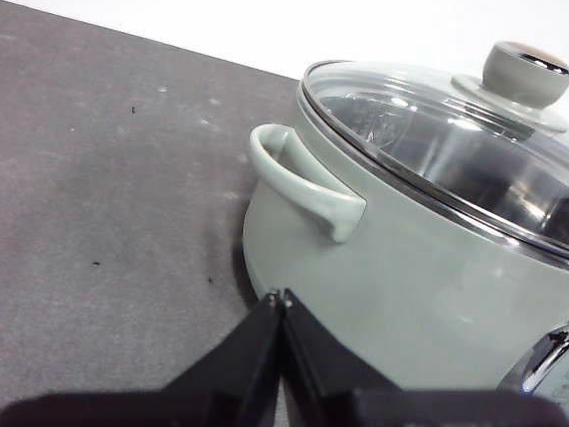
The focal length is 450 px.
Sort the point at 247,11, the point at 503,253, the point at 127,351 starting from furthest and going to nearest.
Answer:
the point at 247,11 → the point at 127,351 → the point at 503,253

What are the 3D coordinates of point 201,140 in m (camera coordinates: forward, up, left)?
(0.475, 0.077, 0.088)

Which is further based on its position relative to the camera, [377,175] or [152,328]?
[152,328]

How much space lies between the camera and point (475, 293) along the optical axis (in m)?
0.202

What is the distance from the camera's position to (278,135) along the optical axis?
25.6 centimetres

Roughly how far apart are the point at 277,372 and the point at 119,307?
0.183 meters

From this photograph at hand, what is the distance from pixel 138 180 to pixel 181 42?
16.60 inches

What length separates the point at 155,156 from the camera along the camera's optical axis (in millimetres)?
420

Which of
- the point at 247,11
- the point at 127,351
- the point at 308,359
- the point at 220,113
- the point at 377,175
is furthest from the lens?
the point at 247,11

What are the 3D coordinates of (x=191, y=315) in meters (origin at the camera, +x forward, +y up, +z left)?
(0.282, -0.064, 0.058)

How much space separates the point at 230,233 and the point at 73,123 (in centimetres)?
19.3

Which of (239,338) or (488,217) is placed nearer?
(239,338)

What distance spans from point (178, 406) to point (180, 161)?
0.387 metres

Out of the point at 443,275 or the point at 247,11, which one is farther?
the point at 247,11

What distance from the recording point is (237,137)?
506mm

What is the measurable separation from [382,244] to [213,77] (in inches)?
19.55

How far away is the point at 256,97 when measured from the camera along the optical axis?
2.068 ft

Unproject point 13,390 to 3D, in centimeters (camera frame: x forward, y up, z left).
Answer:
(21.3, -8.4, 12.8)

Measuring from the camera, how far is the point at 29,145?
37.2cm

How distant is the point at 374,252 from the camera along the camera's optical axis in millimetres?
219

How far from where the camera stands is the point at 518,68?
0.812ft

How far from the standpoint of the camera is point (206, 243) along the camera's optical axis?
342 mm

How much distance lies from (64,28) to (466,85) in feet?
1.831
